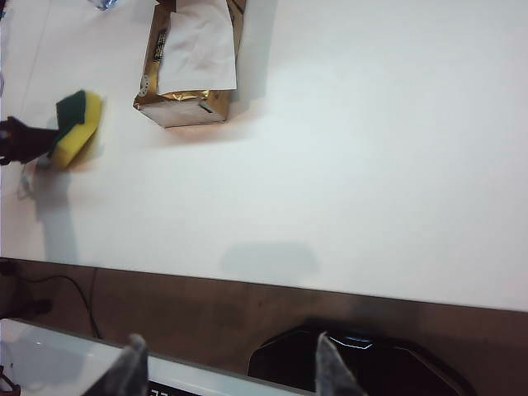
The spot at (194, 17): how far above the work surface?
Its height is 6.4 cm.

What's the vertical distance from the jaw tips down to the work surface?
The tips are 23.6 cm up.

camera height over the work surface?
The camera is at 32.2 cm.

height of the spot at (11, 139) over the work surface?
It's 8.3 cm up.

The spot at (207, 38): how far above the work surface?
Its height is 5.7 cm.

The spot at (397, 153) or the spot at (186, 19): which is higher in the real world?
It's the spot at (186, 19).

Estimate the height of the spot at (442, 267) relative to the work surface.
Its height is 0.0 cm.

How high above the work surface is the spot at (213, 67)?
Its height is 4.8 cm.

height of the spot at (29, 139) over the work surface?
Its height is 5.9 cm.

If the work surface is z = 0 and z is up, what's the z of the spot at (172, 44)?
Its height is 6.5 cm.

